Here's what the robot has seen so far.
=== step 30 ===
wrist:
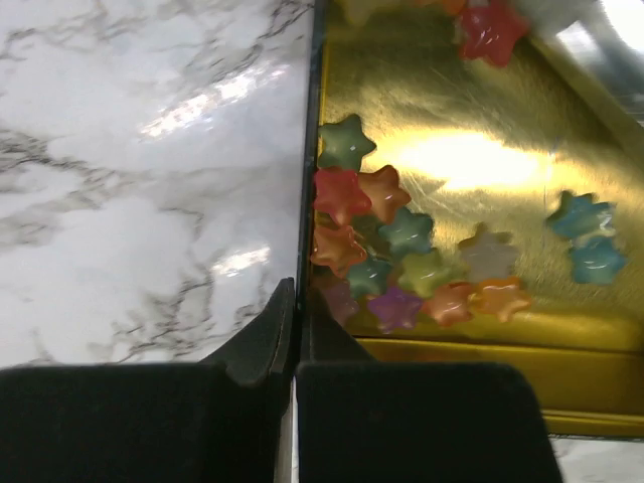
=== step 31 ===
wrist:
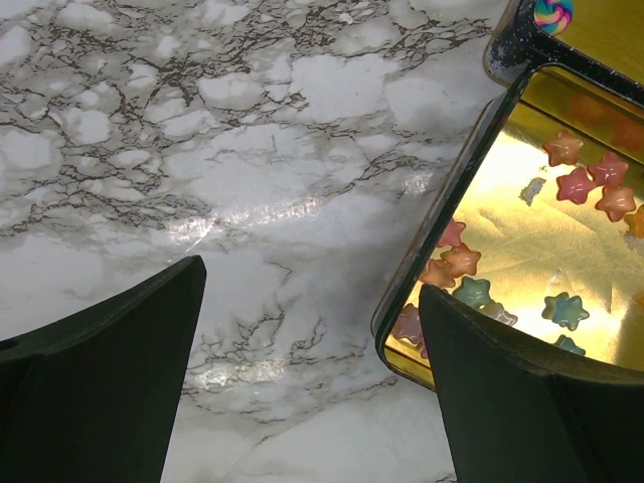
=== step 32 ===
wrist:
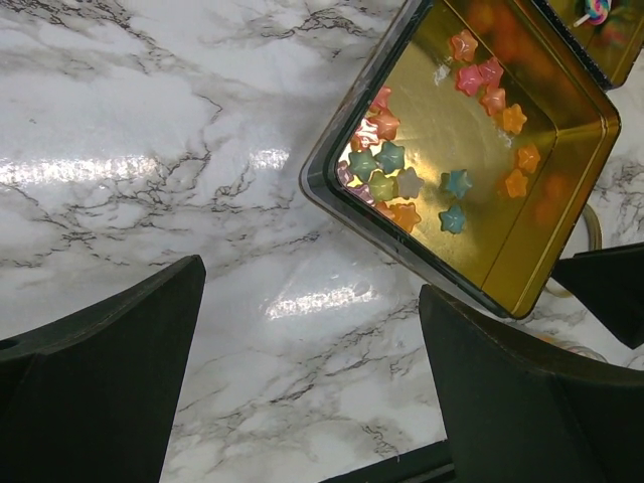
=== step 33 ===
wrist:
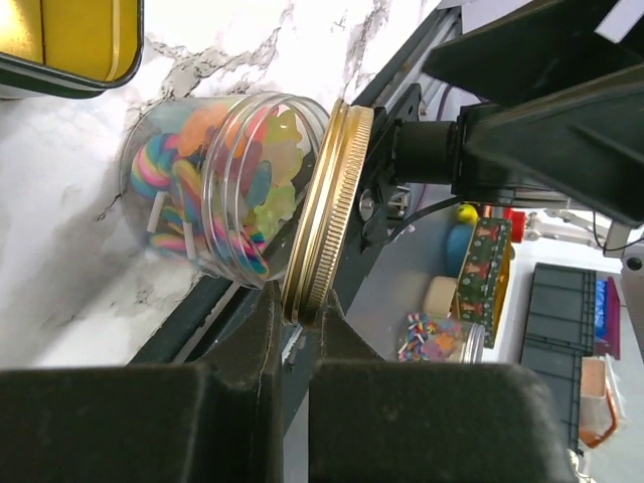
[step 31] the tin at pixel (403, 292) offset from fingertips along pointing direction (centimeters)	2.8
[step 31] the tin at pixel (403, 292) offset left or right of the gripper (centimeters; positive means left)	-4.6
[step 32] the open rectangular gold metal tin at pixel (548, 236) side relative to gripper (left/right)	right
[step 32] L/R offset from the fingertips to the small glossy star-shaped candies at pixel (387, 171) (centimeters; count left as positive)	-4.8
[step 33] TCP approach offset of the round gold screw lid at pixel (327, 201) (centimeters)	0.6
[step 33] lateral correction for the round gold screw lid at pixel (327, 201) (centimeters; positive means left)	-0.7
